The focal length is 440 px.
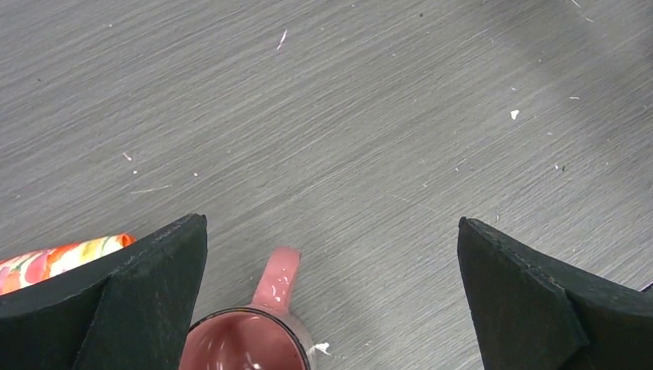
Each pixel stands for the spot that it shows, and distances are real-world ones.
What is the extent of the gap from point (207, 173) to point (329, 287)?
0.150 meters

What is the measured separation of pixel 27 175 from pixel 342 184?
287 mm

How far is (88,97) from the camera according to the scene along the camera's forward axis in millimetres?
421

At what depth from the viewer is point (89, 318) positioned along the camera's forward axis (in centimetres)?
8.1

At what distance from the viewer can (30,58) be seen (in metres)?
0.432

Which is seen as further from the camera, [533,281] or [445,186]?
[445,186]

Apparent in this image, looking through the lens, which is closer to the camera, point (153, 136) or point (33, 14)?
point (153, 136)

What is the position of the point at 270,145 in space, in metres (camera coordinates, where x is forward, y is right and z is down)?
(0.407, -0.052, -0.037)

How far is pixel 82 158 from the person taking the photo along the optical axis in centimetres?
40.5

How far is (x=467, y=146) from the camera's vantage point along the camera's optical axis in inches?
15.94

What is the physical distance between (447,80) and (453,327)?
0.751ft

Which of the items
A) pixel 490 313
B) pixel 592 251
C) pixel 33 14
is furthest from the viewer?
pixel 33 14

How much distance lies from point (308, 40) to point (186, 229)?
34.2cm

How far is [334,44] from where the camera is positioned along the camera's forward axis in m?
0.433

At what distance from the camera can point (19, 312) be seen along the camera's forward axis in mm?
68

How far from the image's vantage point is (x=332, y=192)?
1.296ft

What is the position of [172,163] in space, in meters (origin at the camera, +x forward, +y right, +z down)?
(0.403, -0.141, -0.020)

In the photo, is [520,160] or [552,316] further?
[520,160]

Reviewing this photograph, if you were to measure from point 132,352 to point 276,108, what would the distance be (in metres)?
0.337

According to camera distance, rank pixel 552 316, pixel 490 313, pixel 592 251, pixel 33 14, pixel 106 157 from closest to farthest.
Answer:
pixel 552 316 < pixel 490 313 < pixel 592 251 < pixel 106 157 < pixel 33 14

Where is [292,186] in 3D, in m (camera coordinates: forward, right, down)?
(0.397, -0.030, 0.001)

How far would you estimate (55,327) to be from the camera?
71 mm

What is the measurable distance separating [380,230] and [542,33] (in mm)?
266
